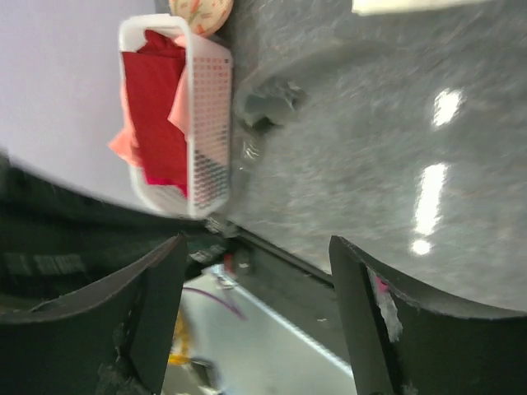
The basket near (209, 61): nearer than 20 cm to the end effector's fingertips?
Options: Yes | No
No
